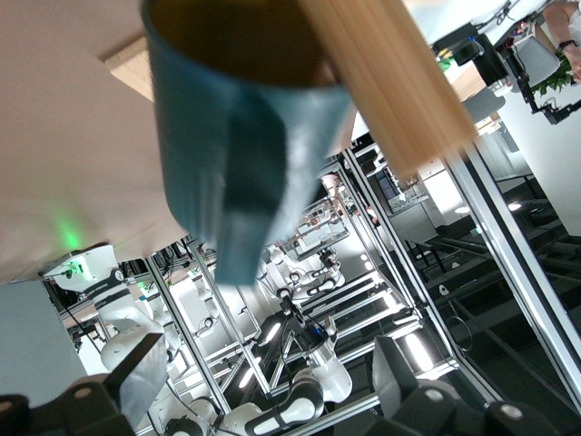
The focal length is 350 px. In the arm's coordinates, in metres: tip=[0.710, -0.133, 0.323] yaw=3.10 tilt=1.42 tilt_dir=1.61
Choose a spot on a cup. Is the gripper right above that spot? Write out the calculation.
Cup: at (246, 128)
Spot straight below the gripper: (231, 281)
Offset right in the picture ≈ 0.039 m
Offset up in the picture ≈ 0.061 m
Picture right, in the arm's axes = (cos(yaw), sin(yaw)) = (cos(3.10), sin(3.10)) = (-0.999, 0.042)
Picture up, in the arm's axes = (-sin(yaw), cos(yaw)) = (-0.042, -0.999)
Move = offset right × picture right + offset up × picture up = 0.039 × (-0.999, 0.042) + 0.061 × (-0.042, -0.999) = (-0.042, -0.059) m
Goal = tip + move = (0.710, -0.133) + (-0.042, -0.059) = (0.668, -0.192) m
Length of the move = √((-0.042)² + (-0.059)²) = 0.072 m
Lined up (within 0.02 m)? 0.072 ≥ 0.02, so no
